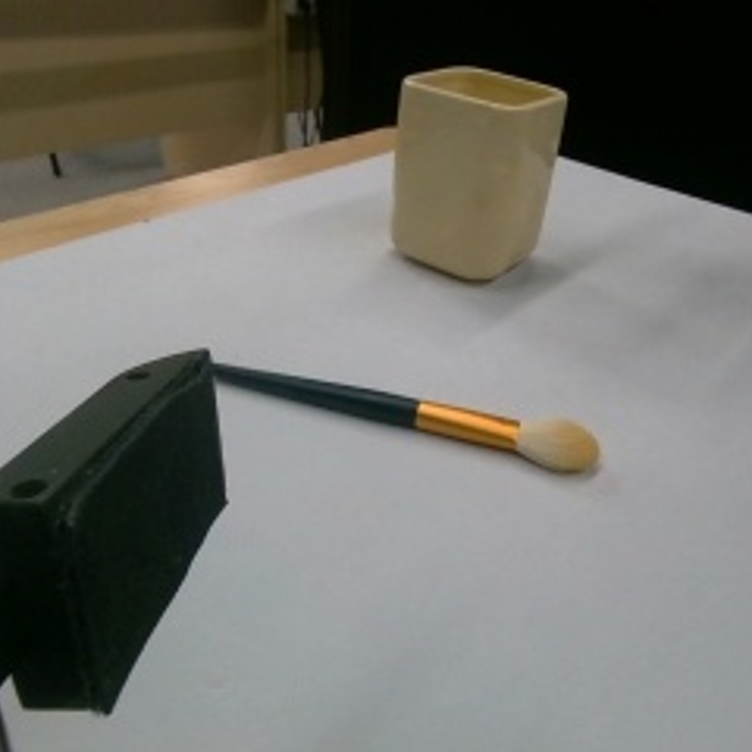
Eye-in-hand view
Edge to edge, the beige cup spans 9.4 cm.
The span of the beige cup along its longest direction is 13.3 cm.
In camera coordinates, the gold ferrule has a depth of 30.1 cm.
